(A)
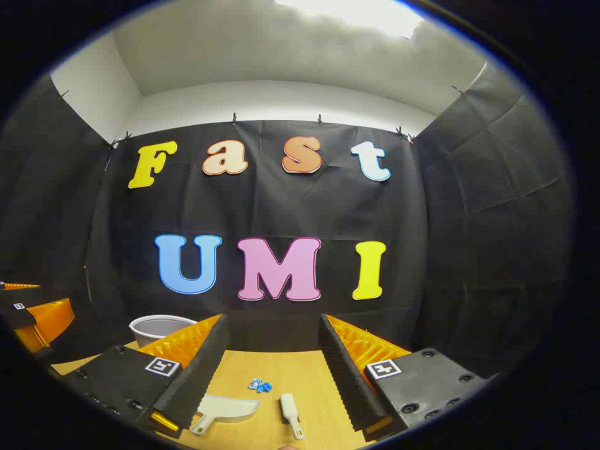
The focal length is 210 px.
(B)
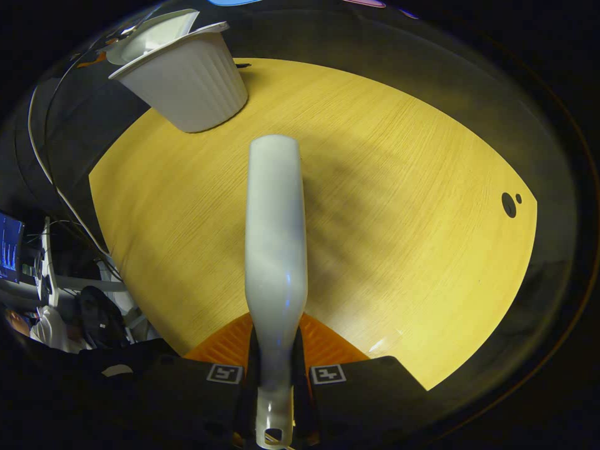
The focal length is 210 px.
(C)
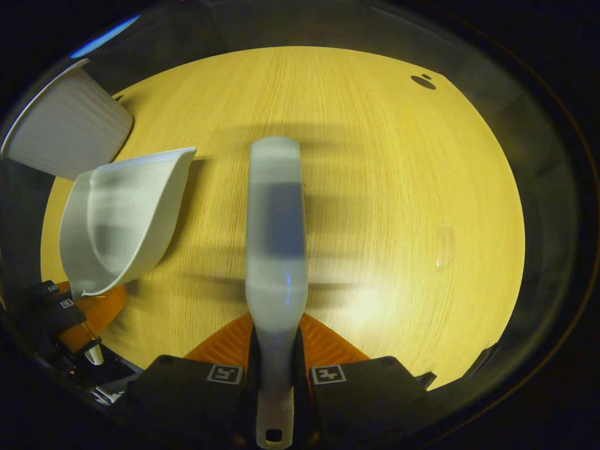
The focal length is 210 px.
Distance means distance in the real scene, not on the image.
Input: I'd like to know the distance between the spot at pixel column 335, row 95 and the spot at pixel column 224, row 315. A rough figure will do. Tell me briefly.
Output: About 31 cm apart.
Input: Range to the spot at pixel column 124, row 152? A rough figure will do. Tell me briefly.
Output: Somewhere near 20 cm.
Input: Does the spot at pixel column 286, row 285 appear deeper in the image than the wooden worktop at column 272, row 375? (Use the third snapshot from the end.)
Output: yes
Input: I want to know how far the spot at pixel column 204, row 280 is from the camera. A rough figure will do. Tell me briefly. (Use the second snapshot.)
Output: Around 26 cm.
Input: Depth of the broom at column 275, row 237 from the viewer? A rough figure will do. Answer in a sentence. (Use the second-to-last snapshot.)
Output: I'd estimate 11 cm.
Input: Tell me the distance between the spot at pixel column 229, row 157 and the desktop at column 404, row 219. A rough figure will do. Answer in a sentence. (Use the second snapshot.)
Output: It comes to 29 cm.
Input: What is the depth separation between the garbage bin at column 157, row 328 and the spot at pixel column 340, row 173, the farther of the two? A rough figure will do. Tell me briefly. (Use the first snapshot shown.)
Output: Something like 47 cm.
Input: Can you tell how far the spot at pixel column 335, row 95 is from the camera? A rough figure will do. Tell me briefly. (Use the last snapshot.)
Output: 21 cm or so.
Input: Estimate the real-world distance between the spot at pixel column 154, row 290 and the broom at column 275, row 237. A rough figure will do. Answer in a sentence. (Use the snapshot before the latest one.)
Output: They're about 31 cm apart.
